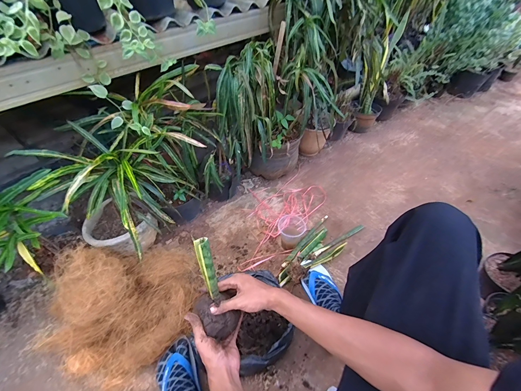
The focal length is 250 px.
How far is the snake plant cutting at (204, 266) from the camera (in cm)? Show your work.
Edges: (200, 238), (214, 301)
Real span ≈ 11.6 cm
Span in pixels = √((214 - 200)² + (301 - 238)²) = 65 px
Depth = focal length × real span / span in pixels = 250 × 11.6 / 65 = 44.6 cm
